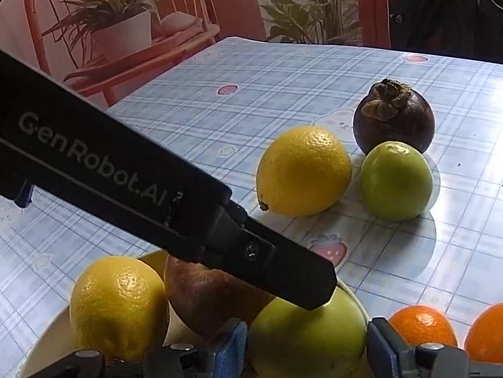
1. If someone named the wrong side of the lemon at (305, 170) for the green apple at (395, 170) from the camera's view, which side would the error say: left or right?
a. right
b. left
b
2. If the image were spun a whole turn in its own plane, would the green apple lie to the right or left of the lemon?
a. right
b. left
a
